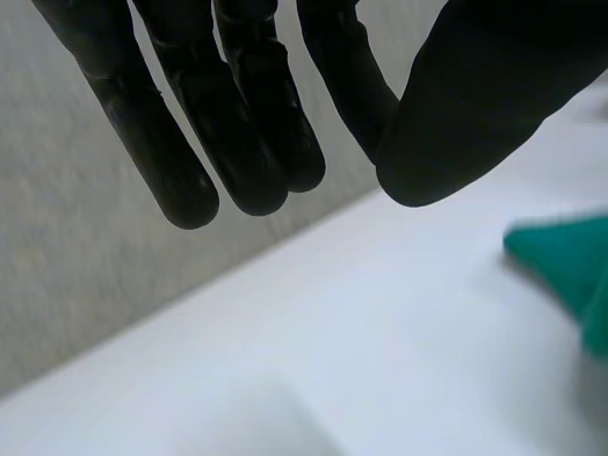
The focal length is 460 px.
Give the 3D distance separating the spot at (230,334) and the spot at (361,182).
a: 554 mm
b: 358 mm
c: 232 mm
b
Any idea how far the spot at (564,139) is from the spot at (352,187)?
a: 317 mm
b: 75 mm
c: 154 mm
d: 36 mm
a
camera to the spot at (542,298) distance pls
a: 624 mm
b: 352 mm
b
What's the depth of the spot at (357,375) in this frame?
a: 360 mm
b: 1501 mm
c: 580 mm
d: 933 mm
a
